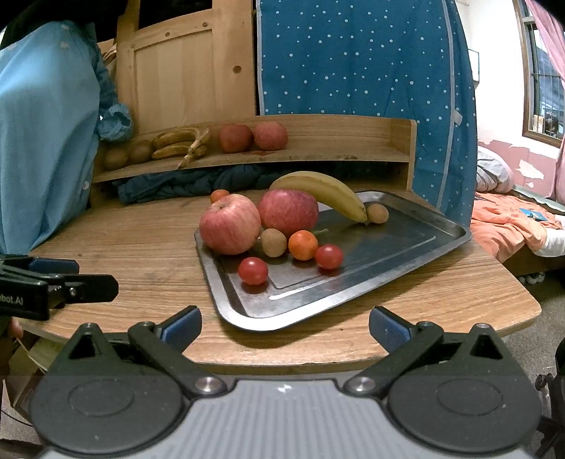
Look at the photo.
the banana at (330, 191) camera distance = 30 centimetres
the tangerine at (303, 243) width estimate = 3 centimetres
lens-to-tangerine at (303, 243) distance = 25 centimetres
